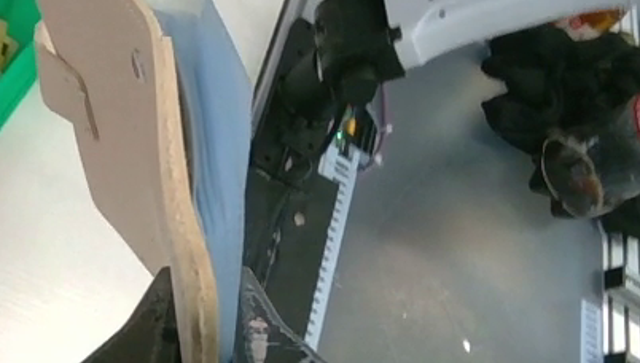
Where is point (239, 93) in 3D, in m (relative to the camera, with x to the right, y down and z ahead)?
(-0.015, -0.017, 0.129)

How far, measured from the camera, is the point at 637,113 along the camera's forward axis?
2.585ft

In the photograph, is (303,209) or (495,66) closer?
(303,209)

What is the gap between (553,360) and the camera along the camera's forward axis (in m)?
0.793

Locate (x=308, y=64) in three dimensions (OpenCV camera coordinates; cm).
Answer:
(-1.4, -10.9, 65.0)

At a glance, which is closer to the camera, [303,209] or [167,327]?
[167,327]

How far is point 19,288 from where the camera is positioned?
1.562ft

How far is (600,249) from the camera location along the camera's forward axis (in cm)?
92.5

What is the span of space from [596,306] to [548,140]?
8.07 inches

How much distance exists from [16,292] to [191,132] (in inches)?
16.41

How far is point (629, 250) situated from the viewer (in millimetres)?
949

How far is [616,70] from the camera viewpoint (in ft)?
3.083

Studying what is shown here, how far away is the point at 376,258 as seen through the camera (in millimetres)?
696

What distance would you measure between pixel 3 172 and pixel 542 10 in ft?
1.429

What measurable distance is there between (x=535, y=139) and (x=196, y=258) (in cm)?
83.4

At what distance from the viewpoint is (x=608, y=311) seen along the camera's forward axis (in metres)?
0.883

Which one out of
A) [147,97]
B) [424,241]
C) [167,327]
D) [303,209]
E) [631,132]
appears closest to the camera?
[167,327]

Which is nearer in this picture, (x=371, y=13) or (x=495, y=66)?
(x=371, y=13)

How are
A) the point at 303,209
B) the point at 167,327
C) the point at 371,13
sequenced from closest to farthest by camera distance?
the point at 167,327 < the point at 371,13 < the point at 303,209

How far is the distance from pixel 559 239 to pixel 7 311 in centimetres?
65.7

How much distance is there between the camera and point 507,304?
78.3 cm

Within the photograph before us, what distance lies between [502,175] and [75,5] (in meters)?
0.772

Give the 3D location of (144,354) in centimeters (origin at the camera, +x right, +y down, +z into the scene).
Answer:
(-2.4, 2.3, 9.1)
